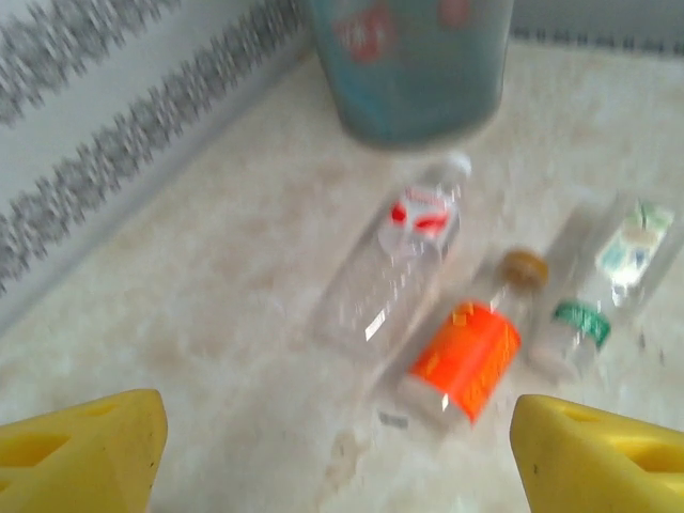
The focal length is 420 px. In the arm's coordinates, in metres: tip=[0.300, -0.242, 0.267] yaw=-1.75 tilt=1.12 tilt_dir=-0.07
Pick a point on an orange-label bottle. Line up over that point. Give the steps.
Orange-label bottle: pixel (468, 360)
Going straight down, the gripper lands: below the image
Gap right in the image ≈ 0.050 m
Gap up in the image ≈ 0.092 m
Image right, in the arm's axes = (cos(yaw), sin(yaw)) = (cos(-1.75), sin(-1.75)) = (-0.178, -0.984)
Image up, in the arm's axes = (-sin(yaw), cos(yaw)) = (0.984, -0.178)
Move = gap right × image right + gap up × image up = 0.050 × (-0.178, -0.984) + 0.092 × (0.984, -0.178) = (0.082, -0.066) m
New position = tip + move = (0.300, -0.242) + (0.082, -0.066) = (0.382, -0.308) m
Distance to move = √(0.082² + (-0.066)²) = 0.105 m
Lined up before the move (within 0.02 m)? 0.105 ≥ 0.02, so no
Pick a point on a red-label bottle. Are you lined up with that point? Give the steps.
Red-label bottle: pixel (401, 261)
Going straight down, the gripper lands: below the image
Gap right in the image ≈ 0.011 m
Gap up in the image ≈ 0.200 m
Image right, in the arm's axes = (cos(yaw), sin(yaw)) = (cos(-1.75), sin(-1.75)) = (-0.178, -0.984)
Image up, in the arm's axes = (-sin(yaw), cos(yaw)) = (0.984, -0.178)
Move = gap right × image right + gap up × image up = 0.011 × (-0.178, -0.984) + 0.200 × (0.984, -0.178) = (0.195, -0.046) m
New position = tip + move = (0.300, -0.242) + (0.195, -0.046) = (0.495, -0.288) m
Distance to move = √(0.195² + (-0.046)²) = 0.200 m
Lined up (within 0.02 m)? 0.200 ≥ 0.02, so no
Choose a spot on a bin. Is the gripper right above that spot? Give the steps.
Bin: pixel (407, 64)
Going straight down, the gripper lands: below the image
Gap right in the image ≈ 0.042 m
Gap up in the image ≈ 0.389 m
Image right, in the arm's axes = (cos(yaw), sin(yaw)) = (cos(-1.75), sin(-1.75)) = (-0.178, -0.984)
Image up, in the arm's axes = (-sin(yaw), cos(yaw)) = (0.984, -0.178)
Move = gap right × image right + gap up × image up = 0.042 × (-0.178, -0.984) + 0.389 × (0.984, -0.178) = (0.375, -0.111) m
New position = tip + move = (0.300, -0.242) + (0.375, -0.111) = (0.675, -0.353) m
Distance to move = √(0.375² + (-0.111)²) = 0.391 m
Lined up (within 0.02 m)? 0.391 ≥ 0.02, so no
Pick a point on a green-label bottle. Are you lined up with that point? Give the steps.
Green-label bottle: pixel (604, 283)
Going straight down, the gripper lands: below the image
Gap right in the image ≈ 0.156 m
Gap up in the image ≈ 0.143 m
Image right, in the arm's axes = (cos(yaw), sin(yaw)) = (cos(-1.75), sin(-1.75)) = (-0.178, -0.984)
Image up, in the arm's axes = (-sin(yaw), cos(yaw)) = (0.984, -0.178)
Move = gap right × image right + gap up × image up = 0.156 × (-0.178, -0.984) + 0.143 × (0.984, -0.178) = (0.113, -0.179) m
New position = tip + move = (0.300, -0.242) + (0.113, -0.179) = (0.413, -0.421) m
Distance to move = √(0.113² + (-0.179)²) = 0.212 m
Lined up (within 0.02 m)? 0.212 ≥ 0.02, so no
